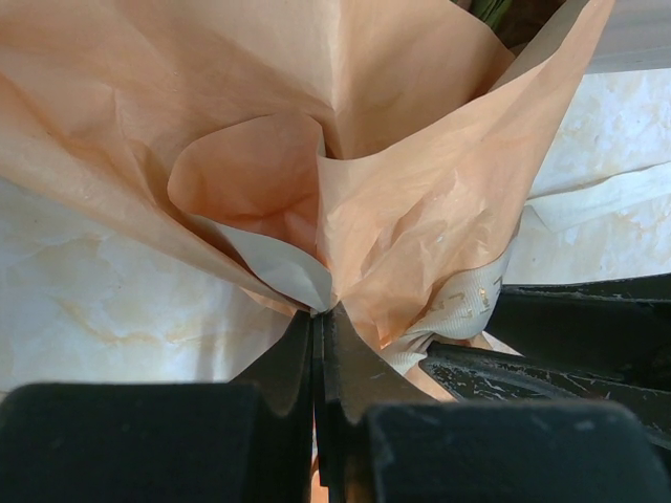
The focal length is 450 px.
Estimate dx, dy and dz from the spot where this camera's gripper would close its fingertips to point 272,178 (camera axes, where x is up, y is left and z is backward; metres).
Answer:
(0.043, 0.017, -0.001)

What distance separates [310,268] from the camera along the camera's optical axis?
13.0 cm

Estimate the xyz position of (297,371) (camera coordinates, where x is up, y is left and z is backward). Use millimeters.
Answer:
(-23, 7, -87)

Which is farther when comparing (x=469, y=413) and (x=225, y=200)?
(x=225, y=200)

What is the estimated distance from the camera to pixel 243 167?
0.492 ft

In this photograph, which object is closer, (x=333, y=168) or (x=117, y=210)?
(x=333, y=168)

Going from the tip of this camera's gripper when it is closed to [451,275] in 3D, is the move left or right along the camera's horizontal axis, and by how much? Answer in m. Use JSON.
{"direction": "right", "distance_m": 0.042}

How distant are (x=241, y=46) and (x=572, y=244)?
246mm

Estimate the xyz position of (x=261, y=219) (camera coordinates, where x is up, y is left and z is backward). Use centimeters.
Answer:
(1.1, 2.5, -15.5)

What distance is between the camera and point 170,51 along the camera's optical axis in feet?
0.437

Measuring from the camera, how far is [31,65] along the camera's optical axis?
123 mm

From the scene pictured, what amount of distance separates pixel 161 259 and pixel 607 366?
0.549ft

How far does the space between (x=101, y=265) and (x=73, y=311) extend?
0.058ft

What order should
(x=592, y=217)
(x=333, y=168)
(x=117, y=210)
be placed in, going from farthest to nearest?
(x=592, y=217), (x=117, y=210), (x=333, y=168)

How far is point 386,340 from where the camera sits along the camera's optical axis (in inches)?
6.04

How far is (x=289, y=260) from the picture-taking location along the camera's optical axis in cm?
13.3

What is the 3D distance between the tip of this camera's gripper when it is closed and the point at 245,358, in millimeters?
55

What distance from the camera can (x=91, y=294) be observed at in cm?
14.9

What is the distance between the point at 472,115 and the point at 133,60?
99 millimetres

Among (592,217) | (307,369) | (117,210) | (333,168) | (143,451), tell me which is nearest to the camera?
(143,451)

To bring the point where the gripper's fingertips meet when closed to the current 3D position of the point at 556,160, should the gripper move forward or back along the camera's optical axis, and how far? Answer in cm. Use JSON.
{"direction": "forward", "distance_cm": 11.2}

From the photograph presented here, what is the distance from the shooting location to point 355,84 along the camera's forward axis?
139 mm

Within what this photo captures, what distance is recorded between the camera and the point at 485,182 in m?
0.136

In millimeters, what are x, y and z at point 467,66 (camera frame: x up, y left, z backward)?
(60, -43, -148)

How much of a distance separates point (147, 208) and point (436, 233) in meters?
0.090

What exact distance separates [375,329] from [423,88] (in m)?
0.080

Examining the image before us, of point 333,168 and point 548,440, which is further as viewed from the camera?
point 333,168
